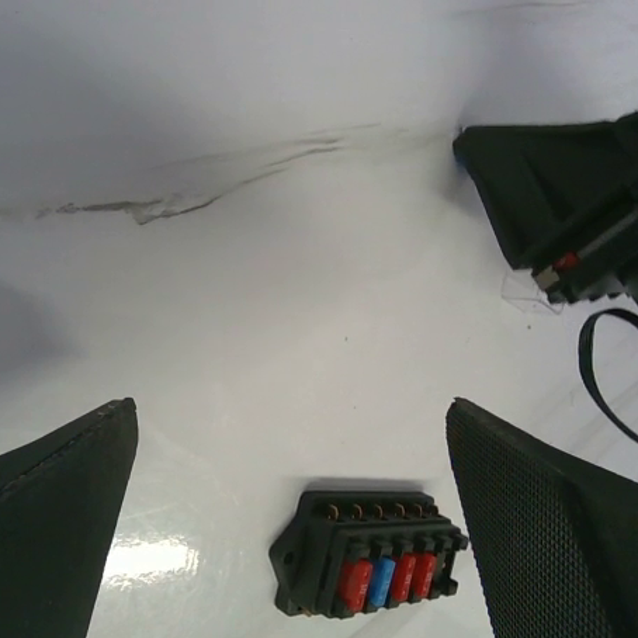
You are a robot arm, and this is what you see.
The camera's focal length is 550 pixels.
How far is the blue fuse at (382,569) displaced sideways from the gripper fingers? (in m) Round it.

That's 0.04 m right.

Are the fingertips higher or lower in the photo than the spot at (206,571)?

In the photo, the fingertips appear higher than the spot at (206,571).

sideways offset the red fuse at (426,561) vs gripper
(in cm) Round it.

7 cm right to line up with the red fuse at (426,561).

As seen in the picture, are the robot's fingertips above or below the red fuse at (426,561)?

In the picture, the robot's fingertips are above the red fuse at (426,561).

